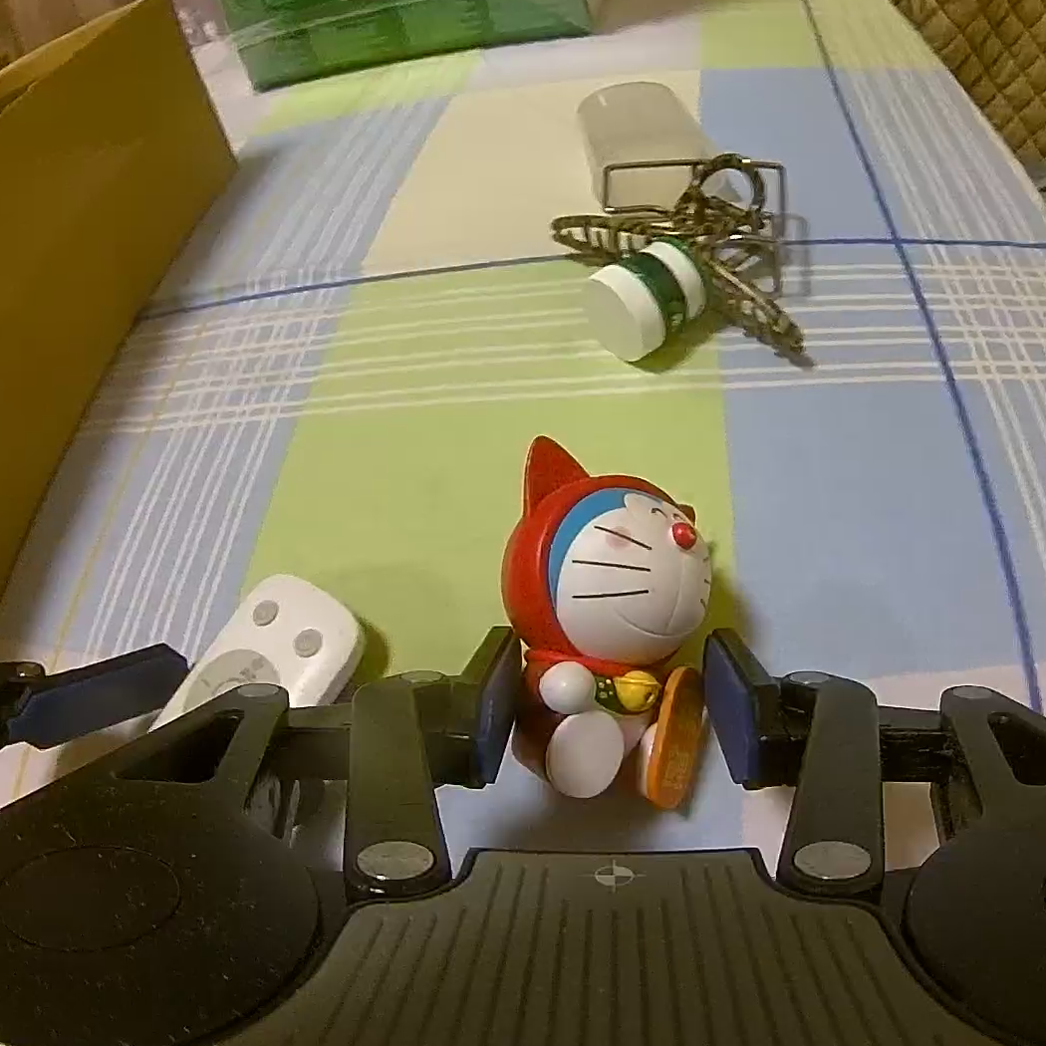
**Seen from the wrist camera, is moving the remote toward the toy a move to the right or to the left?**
Right.

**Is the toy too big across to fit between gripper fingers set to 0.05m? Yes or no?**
No.

